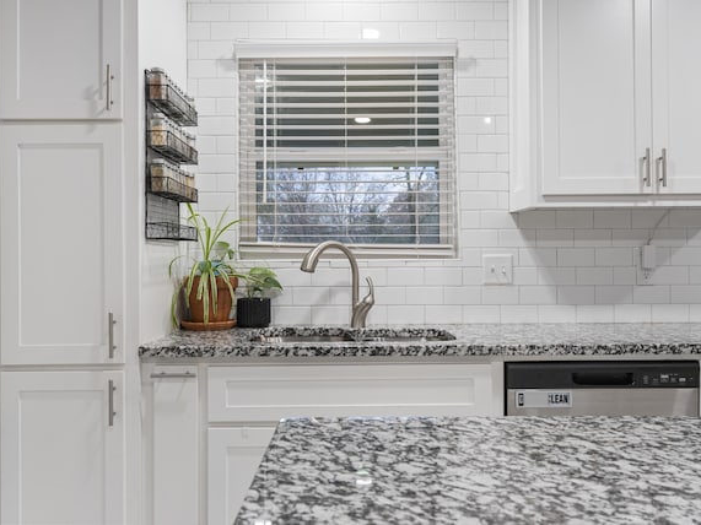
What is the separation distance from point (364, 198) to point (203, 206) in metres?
0.71

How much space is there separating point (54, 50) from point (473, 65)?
5.50ft

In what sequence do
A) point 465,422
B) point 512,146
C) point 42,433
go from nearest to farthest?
point 465,422
point 42,433
point 512,146

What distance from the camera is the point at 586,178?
2.33 meters

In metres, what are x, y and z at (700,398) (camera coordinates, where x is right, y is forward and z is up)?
(1.17, 2.05, -0.45)

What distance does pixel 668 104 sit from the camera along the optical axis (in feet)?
7.60

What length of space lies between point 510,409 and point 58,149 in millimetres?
1719

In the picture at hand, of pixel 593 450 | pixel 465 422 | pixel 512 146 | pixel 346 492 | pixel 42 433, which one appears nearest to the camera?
pixel 346 492

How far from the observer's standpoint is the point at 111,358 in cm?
198

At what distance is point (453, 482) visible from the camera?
0.68 m

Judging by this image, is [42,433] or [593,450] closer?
[593,450]

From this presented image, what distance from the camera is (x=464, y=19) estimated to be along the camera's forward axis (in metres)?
2.69

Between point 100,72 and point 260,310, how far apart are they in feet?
3.52

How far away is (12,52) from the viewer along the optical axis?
6.49 feet

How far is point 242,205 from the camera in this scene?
270 centimetres

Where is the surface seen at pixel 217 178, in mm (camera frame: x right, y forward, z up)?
(-583, 2678, 370)

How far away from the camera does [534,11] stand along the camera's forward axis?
236cm

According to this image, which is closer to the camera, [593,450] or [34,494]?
[593,450]

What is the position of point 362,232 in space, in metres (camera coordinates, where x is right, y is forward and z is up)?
(0.05, 2.72, 0.13)

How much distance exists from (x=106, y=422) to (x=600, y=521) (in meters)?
1.76

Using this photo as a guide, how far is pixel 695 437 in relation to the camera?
0.85 m

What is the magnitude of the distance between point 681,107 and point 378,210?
1.26m

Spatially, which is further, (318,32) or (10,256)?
(318,32)
